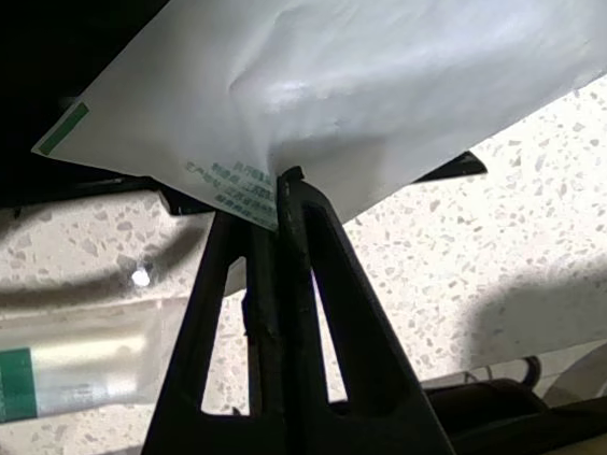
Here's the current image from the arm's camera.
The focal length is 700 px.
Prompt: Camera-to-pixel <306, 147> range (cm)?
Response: 12.7

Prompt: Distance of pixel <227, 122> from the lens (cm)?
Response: 11.8

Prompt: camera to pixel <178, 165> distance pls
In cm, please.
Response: 11.8

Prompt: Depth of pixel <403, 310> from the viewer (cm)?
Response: 27.6

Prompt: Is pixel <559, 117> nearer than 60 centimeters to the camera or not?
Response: Yes

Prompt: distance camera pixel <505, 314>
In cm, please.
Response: 29.9

